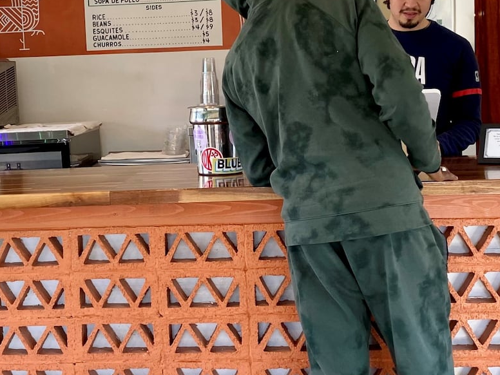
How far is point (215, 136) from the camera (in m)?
2.422
